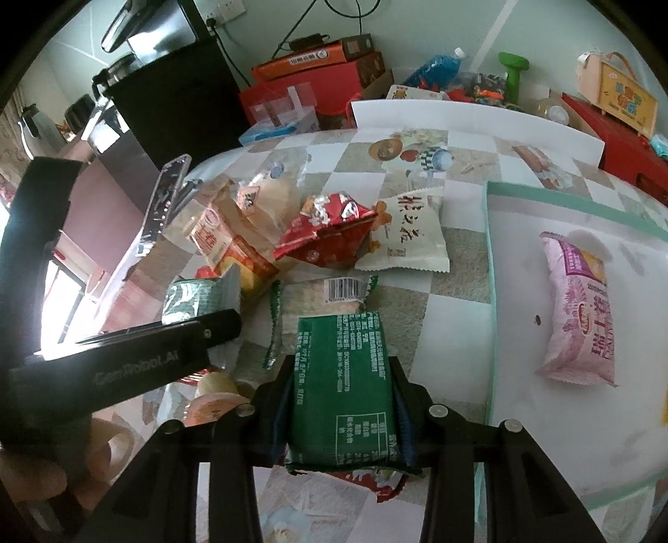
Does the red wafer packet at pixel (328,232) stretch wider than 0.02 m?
Yes.
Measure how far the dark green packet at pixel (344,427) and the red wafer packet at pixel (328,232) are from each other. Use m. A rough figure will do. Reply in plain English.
Roughly 0.11 m in a straight line.
